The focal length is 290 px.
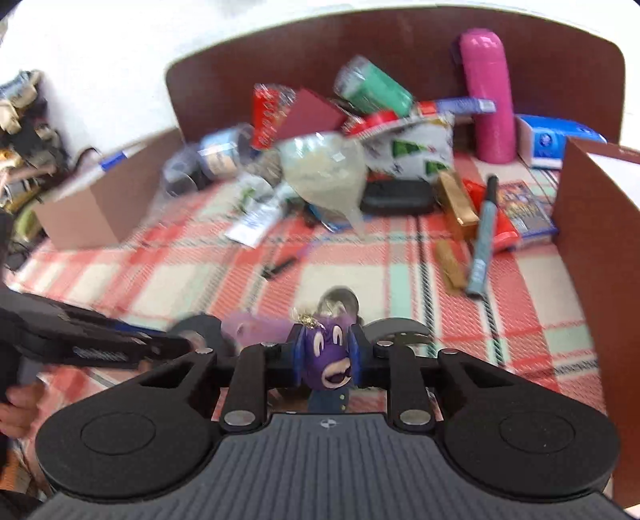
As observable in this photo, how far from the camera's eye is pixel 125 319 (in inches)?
10.86

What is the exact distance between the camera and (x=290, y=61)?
0.400 metres

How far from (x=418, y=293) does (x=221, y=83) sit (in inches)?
18.66

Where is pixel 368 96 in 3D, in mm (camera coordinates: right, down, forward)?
(53, -211, 349)

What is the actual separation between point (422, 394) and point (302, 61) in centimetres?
48.1

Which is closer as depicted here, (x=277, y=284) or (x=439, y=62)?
(x=277, y=284)

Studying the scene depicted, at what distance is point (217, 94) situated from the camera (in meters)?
0.455

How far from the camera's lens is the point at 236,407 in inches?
2.35

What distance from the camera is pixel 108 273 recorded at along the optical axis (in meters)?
0.355

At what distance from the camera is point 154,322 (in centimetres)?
26.5

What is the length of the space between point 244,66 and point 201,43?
0.369 feet

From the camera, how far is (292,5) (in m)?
0.350

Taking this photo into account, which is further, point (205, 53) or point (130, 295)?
point (205, 53)

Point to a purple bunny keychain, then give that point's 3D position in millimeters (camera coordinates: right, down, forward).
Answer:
[326,356], at (-1, 39, 115)

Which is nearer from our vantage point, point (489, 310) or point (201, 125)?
point (489, 310)

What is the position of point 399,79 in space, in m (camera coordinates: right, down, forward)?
(0.108, -0.270, 0.388)

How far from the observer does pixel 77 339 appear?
0.376ft

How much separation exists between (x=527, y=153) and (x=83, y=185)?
0.914m
